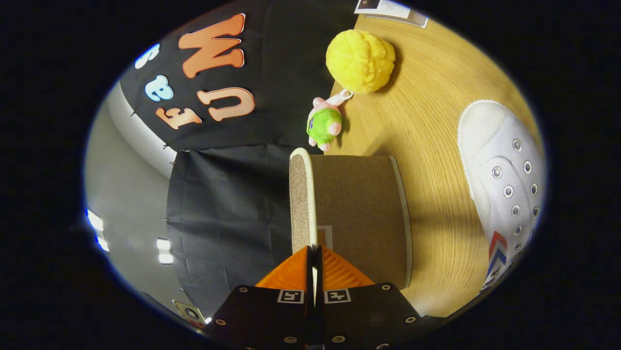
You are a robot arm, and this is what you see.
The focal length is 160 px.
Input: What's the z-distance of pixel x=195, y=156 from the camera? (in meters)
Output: 0.996
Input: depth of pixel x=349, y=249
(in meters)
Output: 0.180
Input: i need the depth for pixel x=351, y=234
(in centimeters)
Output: 18.7
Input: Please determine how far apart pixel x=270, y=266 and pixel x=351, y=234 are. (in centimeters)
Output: 87.7
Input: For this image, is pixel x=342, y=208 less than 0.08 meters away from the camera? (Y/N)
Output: N
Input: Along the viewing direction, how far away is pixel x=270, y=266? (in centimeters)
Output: 81.9
